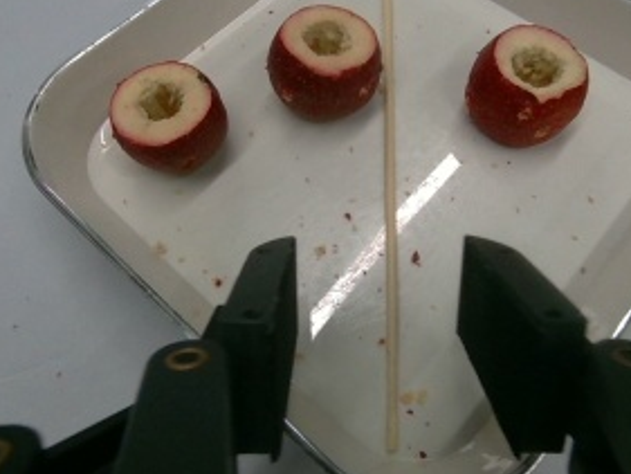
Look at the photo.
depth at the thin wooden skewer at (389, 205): 13.1 centimetres
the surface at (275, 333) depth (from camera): 6.9 centimetres
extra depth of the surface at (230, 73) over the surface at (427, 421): 4.4 centimetres
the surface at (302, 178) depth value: 13.6 centimetres
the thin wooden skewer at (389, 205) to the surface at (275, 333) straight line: 7.1 centimetres
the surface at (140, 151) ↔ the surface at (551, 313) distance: 10.1 centimetres
